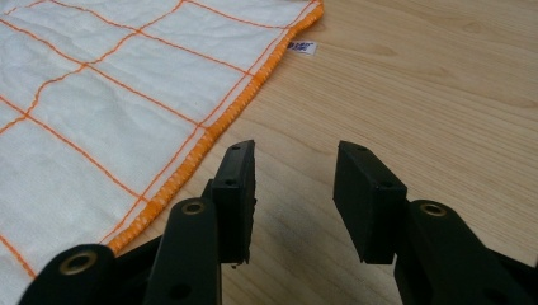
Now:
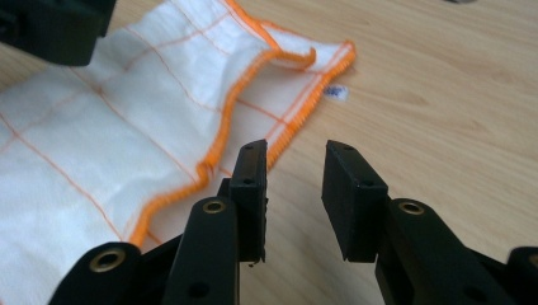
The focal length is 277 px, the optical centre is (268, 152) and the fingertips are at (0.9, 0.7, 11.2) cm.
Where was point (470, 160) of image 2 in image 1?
[436, 104]
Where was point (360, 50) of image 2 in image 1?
[329, 7]
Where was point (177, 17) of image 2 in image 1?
out of view
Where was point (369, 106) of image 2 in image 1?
[337, 58]
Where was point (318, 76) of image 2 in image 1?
[284, 30]
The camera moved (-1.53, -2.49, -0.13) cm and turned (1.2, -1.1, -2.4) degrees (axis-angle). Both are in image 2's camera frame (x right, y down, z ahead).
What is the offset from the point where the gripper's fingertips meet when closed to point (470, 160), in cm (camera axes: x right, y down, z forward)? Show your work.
In image 1: (436, 104)
Lens distortion: small
Corrected for the turn = (436, 104) rotated by (-1.2, 1.1, 2.4) degrees = (445, 117)
Parallax in y = 117 − 160 = -43 px
Pixels from centre = 117 − 152 = -35 px
Depth = (focal length × move down − pixels from centre × move ahead) ÷ parallax = (277 × (-2.49) − (-35) × (-0.13)) ÷ (-43) = (-689.73 − 4.55) ÷ (-43) = -694.28 ÷ (-43) = 16.1 cm
Right of the camera = (x − centre x) × depth ÷ focal length = (470 − 268) × 16.1 ÷ 277 = 11.7 cm
Down from the camera = (y − centre y) × depth ÷ focal length = (160 − 152) × 16.1 ÷ 277 = 0.5 cm
Offset = (right, down, depth) − fingertips = (11.7, 0.5, 16.1) − (0.9, 0.7, 11.2) = (10.8, -0.2, 4.9) cm
Between the fingers? no
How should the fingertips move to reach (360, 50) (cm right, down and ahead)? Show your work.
In image 1: (329, 7)
Lens distortion: small
Corrected for the turn = (329, 7) rotated by (-1.2, 1.1, 2.4) degrees = (340, 16)
Parallax in y = 16 − 50 = -34 px
Pixels from centre = 16 − 152 = -136 px
Depth = (focal length × move down − pixels from centre × move ahead) ÷ parallax = (277 × (-2.49) − (-136) × (-0.13)) ÷ (-34) = (-689.73 − 17.68) ÷ (-34) = -707.41 ÷ (-34) = 20.8 cm
Right of the camera = (x − centre x) × depth ÷ focal length = (360 − 268) × 20.8 ÷ 277 = 6.9 cm
Down from the camera = (y − centre y) × depth ÷ focal length = (50 − 152) × 20.8 ÷ 277 = -7.7 cm
Offset = (right, down, depth) − fingertips = (6.9, -7.7, 20.8) − (0.9, 0.7, 11.2) = (6.0, -8.4, 9.6) cm
Between the fingers? no
